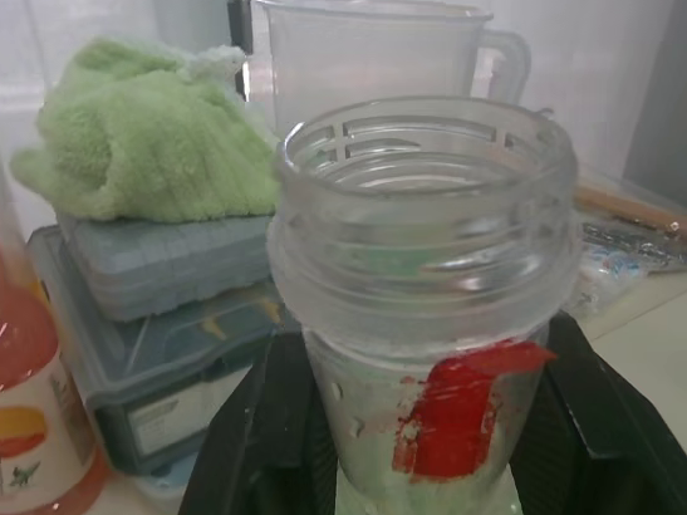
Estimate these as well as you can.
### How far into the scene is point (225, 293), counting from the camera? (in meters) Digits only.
0.325

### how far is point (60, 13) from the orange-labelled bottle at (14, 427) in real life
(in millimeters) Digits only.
445

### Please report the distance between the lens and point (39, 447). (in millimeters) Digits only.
262

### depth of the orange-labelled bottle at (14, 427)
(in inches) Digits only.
9.9

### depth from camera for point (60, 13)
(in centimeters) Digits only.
51.6

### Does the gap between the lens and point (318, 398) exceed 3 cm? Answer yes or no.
Yes

